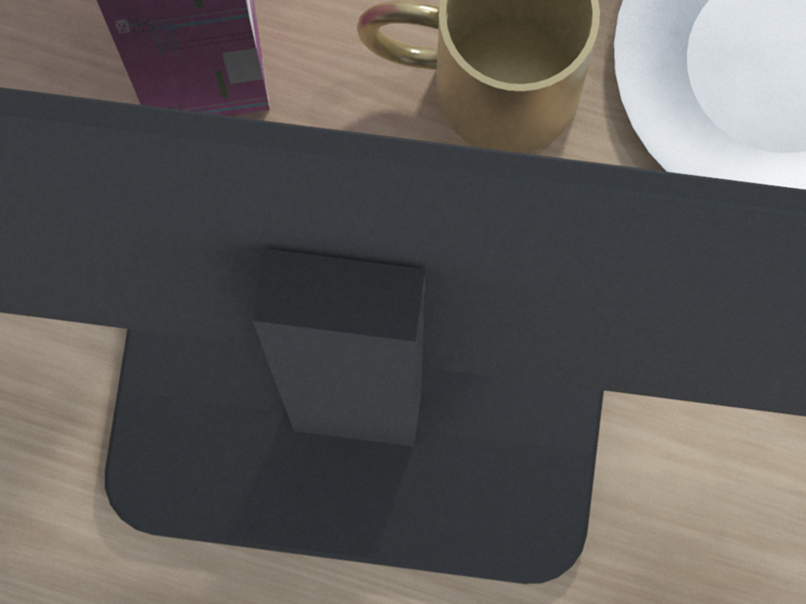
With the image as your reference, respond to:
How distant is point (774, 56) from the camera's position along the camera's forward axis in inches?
41.30

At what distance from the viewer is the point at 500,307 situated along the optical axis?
0.802 meters

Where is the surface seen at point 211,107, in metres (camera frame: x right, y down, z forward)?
(-0.089, -0.090, 1.029)

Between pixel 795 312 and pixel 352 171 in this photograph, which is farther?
pixel 795 312

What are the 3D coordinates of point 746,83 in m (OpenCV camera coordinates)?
(0.162, -0.103, 1.046)

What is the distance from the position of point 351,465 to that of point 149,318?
13.4 cm

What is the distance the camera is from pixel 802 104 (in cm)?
104.4

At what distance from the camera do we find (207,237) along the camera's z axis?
2.461 feet

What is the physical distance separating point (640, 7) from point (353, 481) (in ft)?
0.853

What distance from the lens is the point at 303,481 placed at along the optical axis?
1.005 metres

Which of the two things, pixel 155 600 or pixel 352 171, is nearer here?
pixel 352 171

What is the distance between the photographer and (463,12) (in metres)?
1.015

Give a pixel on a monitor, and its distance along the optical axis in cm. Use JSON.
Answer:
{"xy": [358, 322], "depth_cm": 74.4}

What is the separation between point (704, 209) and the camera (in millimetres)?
626

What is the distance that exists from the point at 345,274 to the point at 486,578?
290 mm

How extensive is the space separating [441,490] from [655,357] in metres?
0.177

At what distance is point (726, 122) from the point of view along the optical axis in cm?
104.3

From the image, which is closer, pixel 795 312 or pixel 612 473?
pixel 795 312
